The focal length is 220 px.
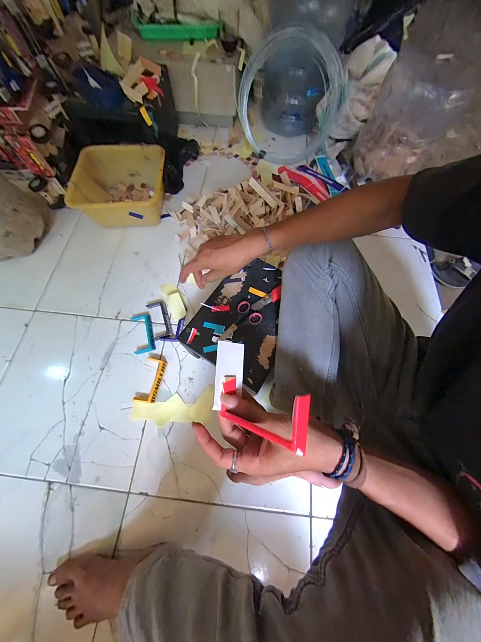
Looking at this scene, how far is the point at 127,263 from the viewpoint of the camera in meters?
0.697

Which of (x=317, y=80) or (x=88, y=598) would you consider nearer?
(x=88, y=598)

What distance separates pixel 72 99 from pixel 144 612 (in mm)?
1157

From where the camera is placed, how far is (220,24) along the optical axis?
27.87 inches

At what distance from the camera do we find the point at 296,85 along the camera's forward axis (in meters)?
0.770

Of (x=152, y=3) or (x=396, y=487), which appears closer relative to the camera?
(x=396, y=487)

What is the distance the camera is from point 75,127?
2.374ft

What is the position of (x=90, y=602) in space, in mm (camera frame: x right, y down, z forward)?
(-261, 489, 383)

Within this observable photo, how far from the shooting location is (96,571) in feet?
1.355

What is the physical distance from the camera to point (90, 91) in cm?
62.8

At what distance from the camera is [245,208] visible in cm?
60.7

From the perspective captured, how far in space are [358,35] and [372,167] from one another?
66.1cm

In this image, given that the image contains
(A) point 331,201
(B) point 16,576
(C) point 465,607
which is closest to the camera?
(C) point 465,607

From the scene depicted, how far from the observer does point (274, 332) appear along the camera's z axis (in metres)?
0.481

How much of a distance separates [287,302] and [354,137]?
0.847m

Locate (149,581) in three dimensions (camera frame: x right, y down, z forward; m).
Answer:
(-0.131, 0.373, 0.316)

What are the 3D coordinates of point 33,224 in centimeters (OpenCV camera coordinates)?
(-61.6, -28.8, 65.3)

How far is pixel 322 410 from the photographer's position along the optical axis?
417 millimetres

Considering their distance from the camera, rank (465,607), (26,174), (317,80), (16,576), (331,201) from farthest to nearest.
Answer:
(317,80)
(26,174)
(16,576)
(331,201)
(465,607)

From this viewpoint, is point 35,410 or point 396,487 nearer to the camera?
point 396,487

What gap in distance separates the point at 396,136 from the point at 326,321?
2.360ft

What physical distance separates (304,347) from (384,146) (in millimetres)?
780

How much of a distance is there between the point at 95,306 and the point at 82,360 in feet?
0.512
